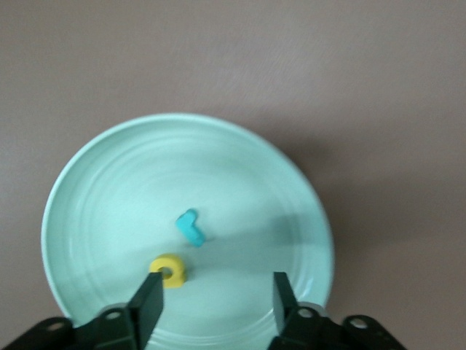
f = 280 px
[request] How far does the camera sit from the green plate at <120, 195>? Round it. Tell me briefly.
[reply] It's about 20 cm away.
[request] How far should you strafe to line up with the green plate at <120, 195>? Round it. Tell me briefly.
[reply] Best guess: 7 cm left.
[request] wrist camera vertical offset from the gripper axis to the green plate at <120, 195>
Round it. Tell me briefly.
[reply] Estimate: 5 cm up.
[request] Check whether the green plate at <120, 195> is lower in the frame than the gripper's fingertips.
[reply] No.
